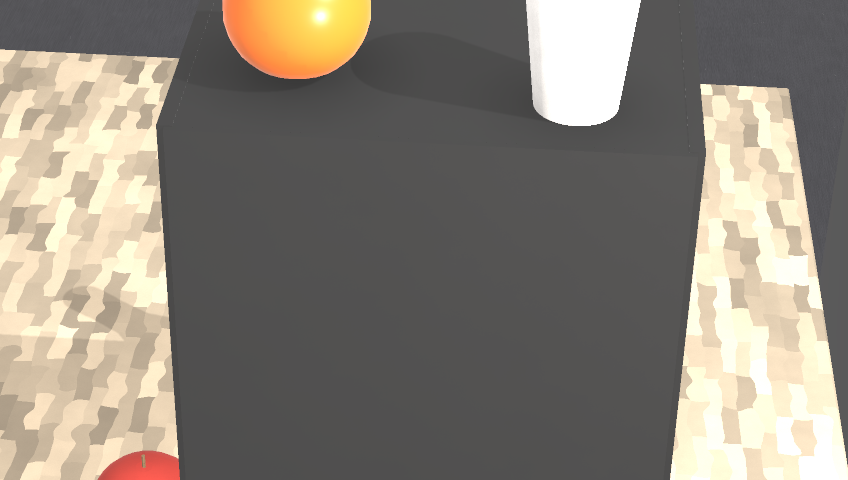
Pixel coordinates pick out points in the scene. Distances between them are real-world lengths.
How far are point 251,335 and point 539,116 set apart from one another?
20.3 centimetres

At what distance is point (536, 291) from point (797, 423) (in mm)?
584

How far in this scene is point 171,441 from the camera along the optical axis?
1.582 metres

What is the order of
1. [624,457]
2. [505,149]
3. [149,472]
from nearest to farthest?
[505,149], [624,457], [149,472]

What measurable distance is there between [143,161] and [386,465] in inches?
32.22

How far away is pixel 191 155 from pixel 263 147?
39 mm

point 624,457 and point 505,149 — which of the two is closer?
point 505,149

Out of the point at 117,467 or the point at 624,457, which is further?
the point at 117,467

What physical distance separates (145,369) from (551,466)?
0.581 m

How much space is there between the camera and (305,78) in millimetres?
1083

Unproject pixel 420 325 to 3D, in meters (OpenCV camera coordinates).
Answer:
(-0.002, 0.047, 1.111)

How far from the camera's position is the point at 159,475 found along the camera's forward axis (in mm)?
1436

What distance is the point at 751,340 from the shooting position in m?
1.703

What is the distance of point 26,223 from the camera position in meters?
1.832

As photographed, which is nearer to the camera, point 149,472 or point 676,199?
point 676,199

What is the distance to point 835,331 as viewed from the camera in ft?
6.794

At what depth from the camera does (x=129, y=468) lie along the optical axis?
1441 mm

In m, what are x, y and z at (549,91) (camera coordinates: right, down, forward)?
(0.065, -0.077, 1.054)

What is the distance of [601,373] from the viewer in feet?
3.676

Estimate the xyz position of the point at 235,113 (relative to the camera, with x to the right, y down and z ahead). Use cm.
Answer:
(-9.9, -6.7, 106.7)

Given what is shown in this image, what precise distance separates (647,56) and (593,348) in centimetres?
16.5

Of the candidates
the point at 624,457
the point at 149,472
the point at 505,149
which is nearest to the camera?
the point at 505,149

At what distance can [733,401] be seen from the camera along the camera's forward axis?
163.5 centimetres
